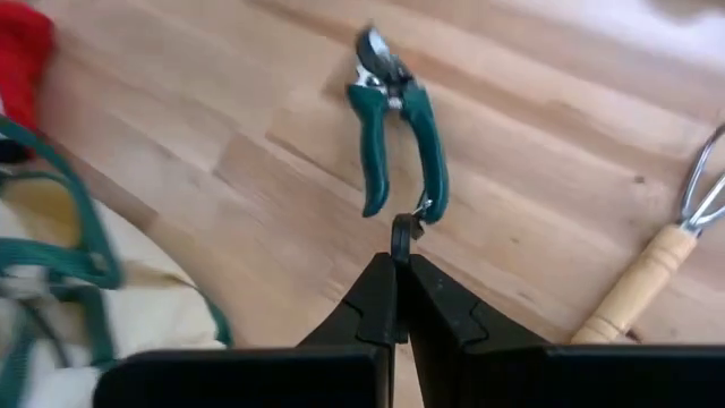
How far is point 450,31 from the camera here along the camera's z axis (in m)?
0.269

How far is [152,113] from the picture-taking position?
0.302m

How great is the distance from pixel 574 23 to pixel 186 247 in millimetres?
321

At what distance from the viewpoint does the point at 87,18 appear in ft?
1.113

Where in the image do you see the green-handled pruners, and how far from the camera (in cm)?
(425, 133), 23.3 cm

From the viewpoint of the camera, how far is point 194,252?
26.7 centimetres

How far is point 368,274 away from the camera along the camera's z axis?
88 mm

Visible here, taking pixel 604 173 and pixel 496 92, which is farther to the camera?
pixel 496 92

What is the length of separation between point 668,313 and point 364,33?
26.6 cm

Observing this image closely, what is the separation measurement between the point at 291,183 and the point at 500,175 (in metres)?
0.144

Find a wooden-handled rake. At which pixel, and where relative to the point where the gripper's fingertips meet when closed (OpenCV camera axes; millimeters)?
[668, 243], offset (161, 4, 99)

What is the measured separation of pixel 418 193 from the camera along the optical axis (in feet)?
0.812

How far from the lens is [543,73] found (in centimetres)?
25.0

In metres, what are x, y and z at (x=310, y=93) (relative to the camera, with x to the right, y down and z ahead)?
(-0.045, -0.084, 0.279)

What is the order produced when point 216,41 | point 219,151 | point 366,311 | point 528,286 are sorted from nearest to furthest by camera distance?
point 366,311 < point 528,286 < point 219,151 < point 216,41

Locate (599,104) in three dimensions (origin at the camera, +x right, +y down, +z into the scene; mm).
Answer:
(151, -66, 239)

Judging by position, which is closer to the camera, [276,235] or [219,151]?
[276,235]

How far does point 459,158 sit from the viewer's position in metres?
0.247

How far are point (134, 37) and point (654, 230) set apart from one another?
428mm
